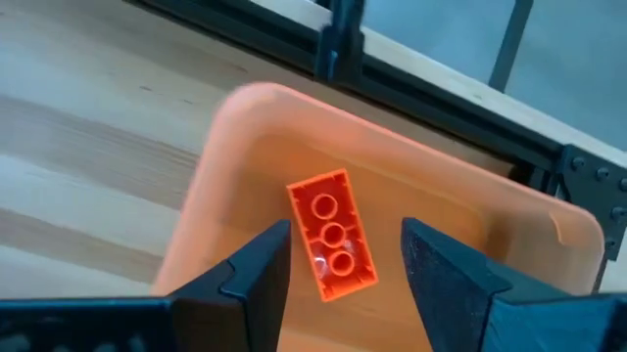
- From fingertips to the orange block at 331,235, what's the distance in inches? Digits only.
= 2.6
